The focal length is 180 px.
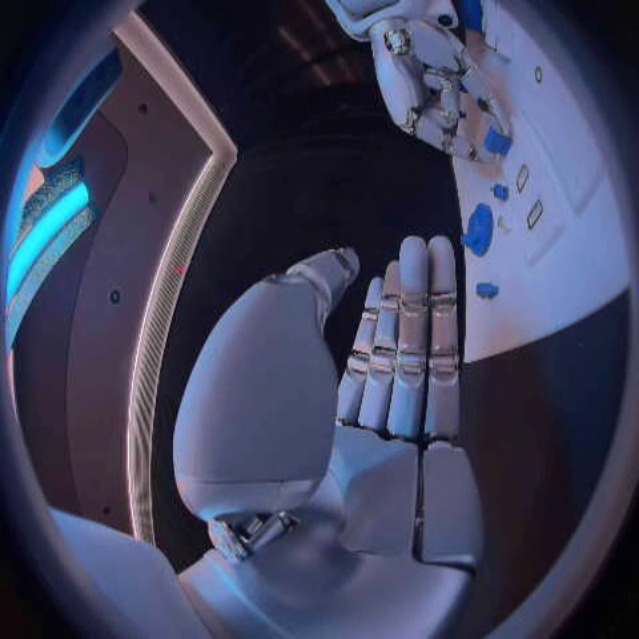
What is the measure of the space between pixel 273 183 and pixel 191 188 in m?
0.788

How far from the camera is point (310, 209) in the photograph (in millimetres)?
879

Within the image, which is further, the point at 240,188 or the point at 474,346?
the point at 240,188

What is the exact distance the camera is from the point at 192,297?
110.0 cm

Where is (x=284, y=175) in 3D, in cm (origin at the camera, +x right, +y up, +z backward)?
(-24.4, 76.1, -103.8)

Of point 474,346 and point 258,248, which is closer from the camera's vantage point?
point 474,346

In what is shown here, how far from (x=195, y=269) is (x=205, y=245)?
0.165 meters

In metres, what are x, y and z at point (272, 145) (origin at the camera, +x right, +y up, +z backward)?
(-0.397, 1.125, -1.185)

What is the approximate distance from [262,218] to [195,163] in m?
0.944

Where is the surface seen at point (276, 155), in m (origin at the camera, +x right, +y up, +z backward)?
(-0.342, 0.999, -1.141)

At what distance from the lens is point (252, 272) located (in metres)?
0.933

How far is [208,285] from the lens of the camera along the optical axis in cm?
105.7

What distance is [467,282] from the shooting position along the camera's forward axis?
24.0 cm

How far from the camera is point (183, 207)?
1114 mm

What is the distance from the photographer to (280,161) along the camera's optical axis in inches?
43.20

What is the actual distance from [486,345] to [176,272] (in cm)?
166.5

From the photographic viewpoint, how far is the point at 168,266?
42.26 inches

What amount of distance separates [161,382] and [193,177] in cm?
135.6

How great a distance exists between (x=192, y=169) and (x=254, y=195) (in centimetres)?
71.0

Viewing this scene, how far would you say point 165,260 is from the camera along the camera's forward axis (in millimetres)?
1050
